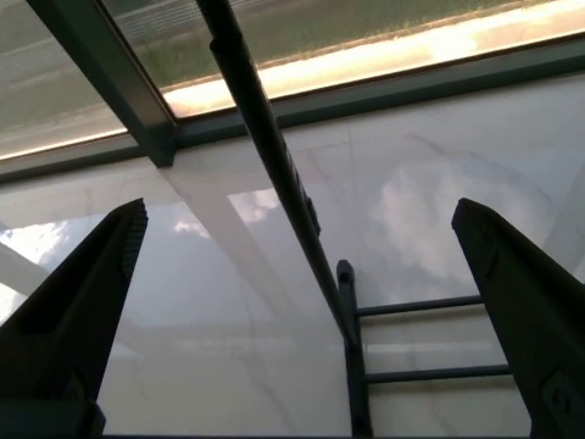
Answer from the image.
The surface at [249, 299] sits 63.8 cm from the camera.
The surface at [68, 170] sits 97.1 cm from the camera.
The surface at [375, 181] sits 70.8 cm from the camera.
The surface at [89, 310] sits 14.6 cm from the camera.
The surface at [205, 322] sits 63.4 cm from the camera.
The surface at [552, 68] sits 71.8 cm from the camera.
